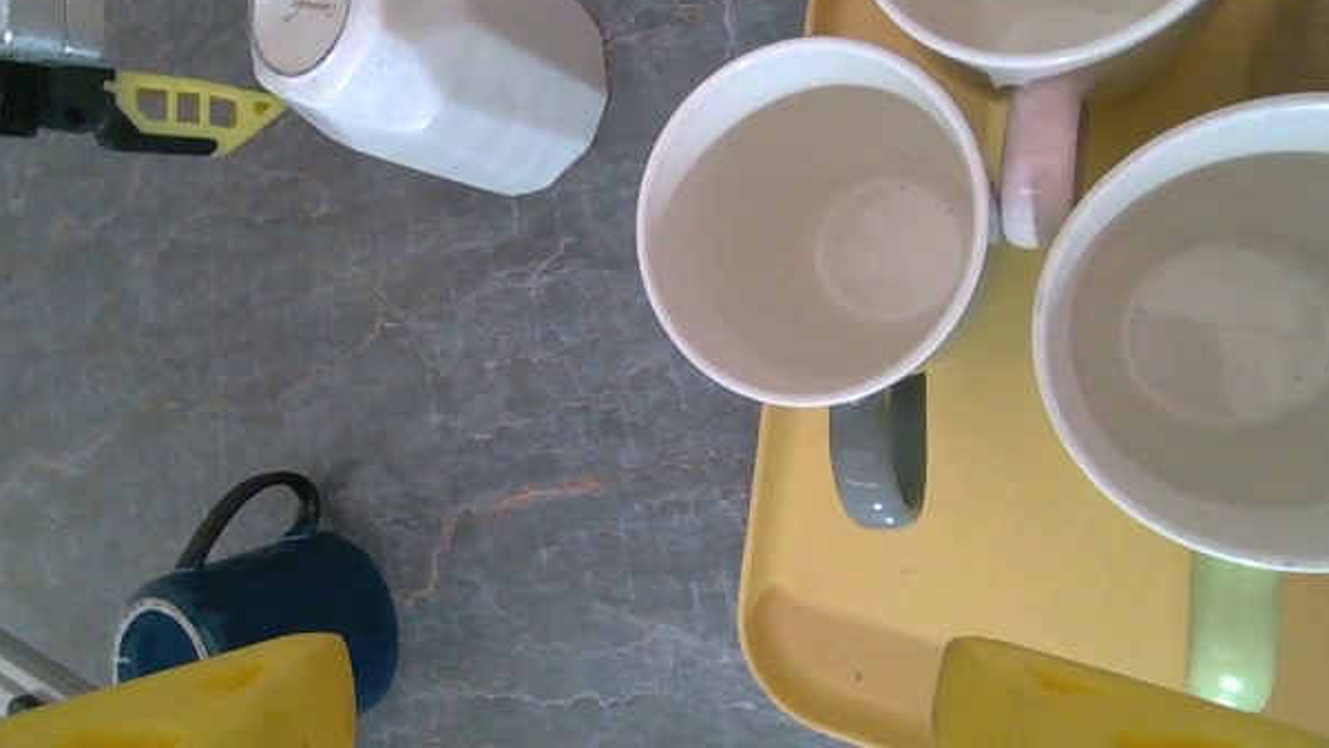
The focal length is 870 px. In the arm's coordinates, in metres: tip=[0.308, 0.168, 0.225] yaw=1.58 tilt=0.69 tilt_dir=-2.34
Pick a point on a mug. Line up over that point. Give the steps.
Mug: pixel (425, 49)
Spot straight below the gripper: (921, 502)
Error right in the picture ≈ -0.139 m
Error up in the picture ≈ 0.128 m
Picture right, in the arm's axes = (cos(yaw), sin(yaw)) = (cos(1.58), sin(1.58)) = (-0.009, 1.000)
Picture up, in the arm's axes = (-sin(yaw), cos(yaw)) = (-1.000, -0.009)
Move = error right × picture right + error up × picture up = -0.139 × (-0.009, 1.000) + 0.128 × (-1.000, -0.009) = (-0.127, -0.140) m
Goal = tip + move = (0.308, 0.168) + (-0.127, -0.140) = (0.181, 0.028) m
Distance to move = √((-0.127)² + (-0.140)²) = 0.189 m
Lined up before moving (within 0.02 m)? 0.189 ≥ 0.02, so no
